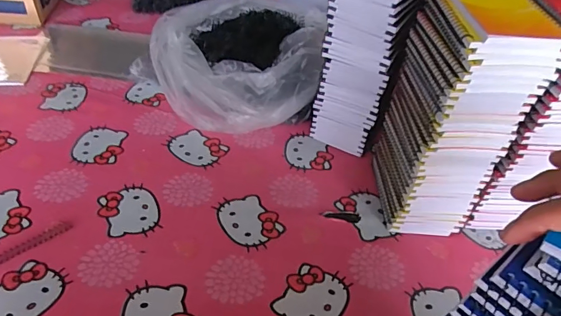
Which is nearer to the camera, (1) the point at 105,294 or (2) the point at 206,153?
(1) the point at 105,294

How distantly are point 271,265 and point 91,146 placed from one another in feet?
1.10

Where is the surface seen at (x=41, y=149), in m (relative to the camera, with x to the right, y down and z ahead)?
(-0.360, -0.012, 0.621)

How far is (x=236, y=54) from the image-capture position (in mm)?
694

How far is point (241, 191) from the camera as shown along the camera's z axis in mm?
593

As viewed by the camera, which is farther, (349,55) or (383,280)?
(349,55)

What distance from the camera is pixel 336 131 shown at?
0.67 m

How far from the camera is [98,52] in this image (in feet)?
3.67

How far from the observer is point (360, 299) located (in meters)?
0.49

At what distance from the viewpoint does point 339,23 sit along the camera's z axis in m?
0.56

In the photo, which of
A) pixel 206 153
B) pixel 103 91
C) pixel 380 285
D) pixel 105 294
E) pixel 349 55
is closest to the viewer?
pixel 105 294

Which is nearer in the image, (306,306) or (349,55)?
(306,306)

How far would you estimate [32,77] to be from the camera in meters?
0.75

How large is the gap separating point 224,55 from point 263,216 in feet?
0.97

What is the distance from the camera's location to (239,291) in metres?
0.48

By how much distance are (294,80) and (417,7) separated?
201 millimetres

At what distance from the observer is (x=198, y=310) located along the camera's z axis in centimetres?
45.9

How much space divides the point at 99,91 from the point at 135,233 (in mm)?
335

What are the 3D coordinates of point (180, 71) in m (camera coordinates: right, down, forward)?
(-0.163, -0.141, 0.681)

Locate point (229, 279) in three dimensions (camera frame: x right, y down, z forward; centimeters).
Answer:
(-5.9, 14.1, 49.1)

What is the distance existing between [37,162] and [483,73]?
58.5 cm

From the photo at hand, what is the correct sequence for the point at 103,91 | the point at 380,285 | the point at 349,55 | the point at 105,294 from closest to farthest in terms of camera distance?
the point at 105,294, the point at 380,285, the point at 349,55, the point at 103,91

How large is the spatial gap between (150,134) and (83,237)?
0.21 metres
